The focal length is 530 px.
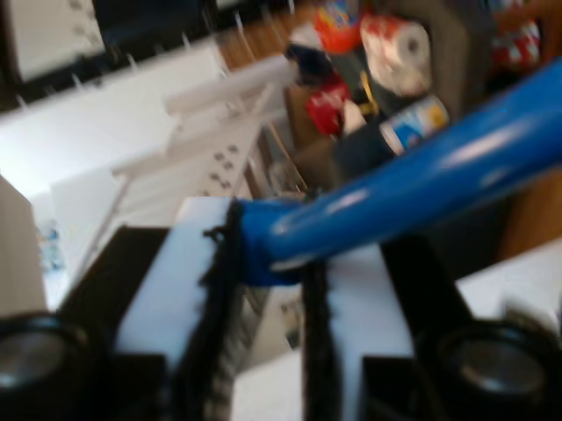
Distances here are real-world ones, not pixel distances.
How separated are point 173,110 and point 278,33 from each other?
0.93 metres

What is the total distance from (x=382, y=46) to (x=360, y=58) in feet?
1.27

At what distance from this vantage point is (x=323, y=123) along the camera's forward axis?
350.8cm

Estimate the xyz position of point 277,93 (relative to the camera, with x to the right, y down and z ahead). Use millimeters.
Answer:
(-72, -870, 4033)

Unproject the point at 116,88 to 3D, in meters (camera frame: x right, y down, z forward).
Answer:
(-1.200, -0.847, 3.774)

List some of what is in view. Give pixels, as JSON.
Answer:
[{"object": "cable", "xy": [412, 189]}]

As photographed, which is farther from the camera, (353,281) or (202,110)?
(202,110)

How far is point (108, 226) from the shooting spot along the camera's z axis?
381.1 cm

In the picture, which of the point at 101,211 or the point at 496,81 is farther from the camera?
the point at 101,211

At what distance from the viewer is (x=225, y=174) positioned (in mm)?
4033

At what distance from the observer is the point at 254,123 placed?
13.618 feet

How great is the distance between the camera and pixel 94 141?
401.8 centimetres

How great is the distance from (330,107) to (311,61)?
340 mm

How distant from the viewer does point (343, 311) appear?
7.3 centimetres

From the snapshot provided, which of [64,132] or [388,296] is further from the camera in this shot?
[64,132]

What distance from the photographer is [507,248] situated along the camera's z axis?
303.1 cm

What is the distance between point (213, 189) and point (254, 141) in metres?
0.49

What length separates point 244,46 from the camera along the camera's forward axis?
4070 mm
